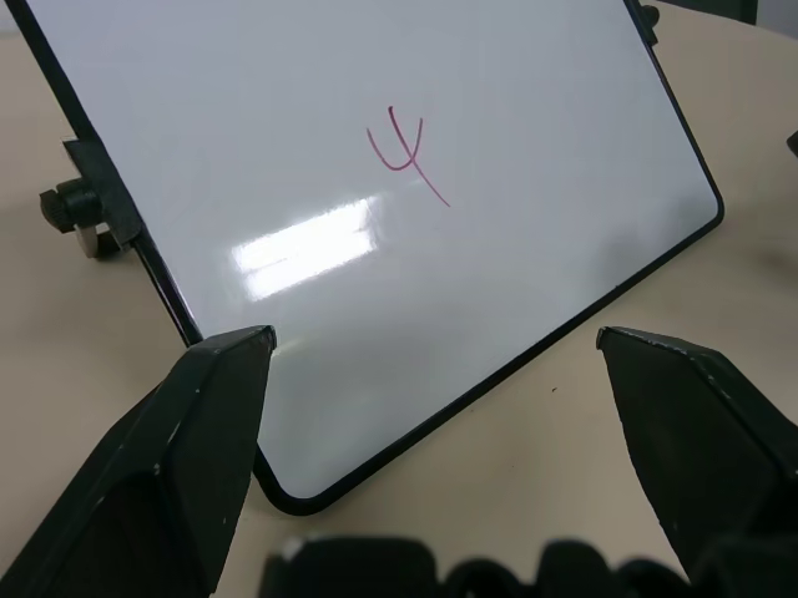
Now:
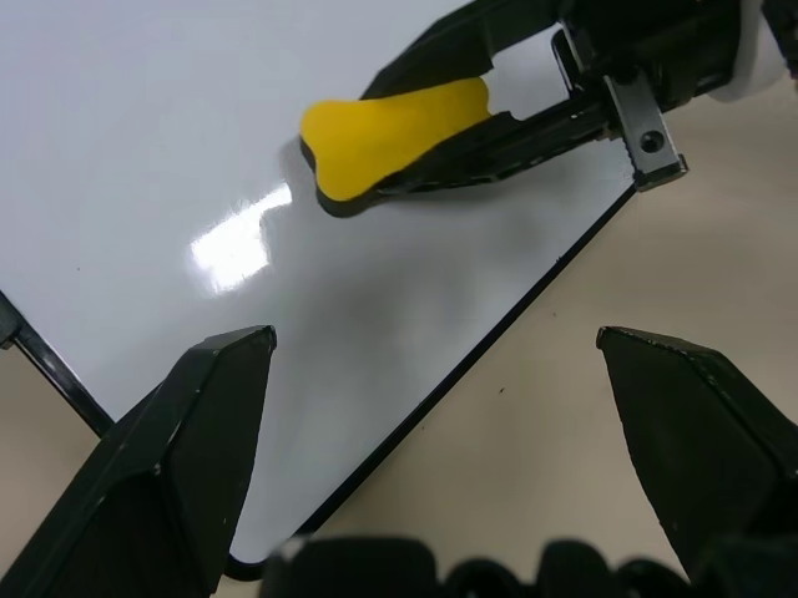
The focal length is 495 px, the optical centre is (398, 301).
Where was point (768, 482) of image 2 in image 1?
on the gripper
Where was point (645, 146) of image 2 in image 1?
moved
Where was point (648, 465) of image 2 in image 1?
on the gripper
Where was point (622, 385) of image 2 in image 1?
on the gripper
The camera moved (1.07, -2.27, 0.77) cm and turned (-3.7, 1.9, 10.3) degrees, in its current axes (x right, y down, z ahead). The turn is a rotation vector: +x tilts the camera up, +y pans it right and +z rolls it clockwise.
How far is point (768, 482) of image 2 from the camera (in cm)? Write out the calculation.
Same point in image 1: it moves with the camera, so can't triangulate
Depth by eye ≈ 6.1 cm
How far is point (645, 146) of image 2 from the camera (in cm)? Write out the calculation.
Same point in image 1: it moved, so can't triangulate
Depth by eye ≈ 14.0 cm
